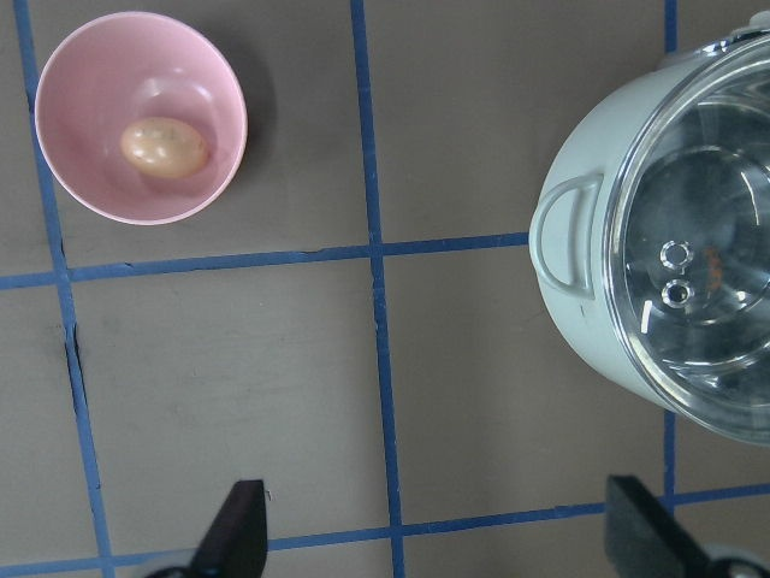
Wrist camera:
To slide the bowl at column 72, row 182 to the horizontal centre of the photo, which way should it move, left or right? -> right
Should the operator aim the camera further right or left to push the bowl at column 72, row 182 out of the frame sooner? -> right
